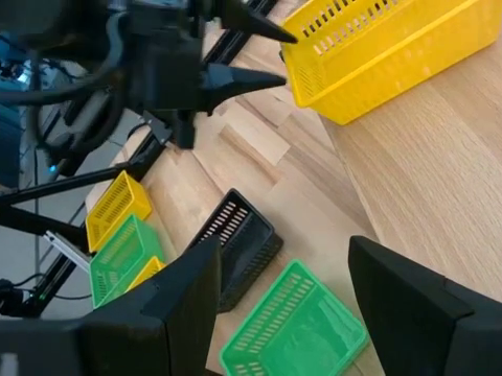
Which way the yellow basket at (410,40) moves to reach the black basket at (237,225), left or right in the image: left.
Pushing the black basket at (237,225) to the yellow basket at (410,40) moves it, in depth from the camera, closer
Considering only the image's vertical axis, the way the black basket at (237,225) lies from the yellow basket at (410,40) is down.
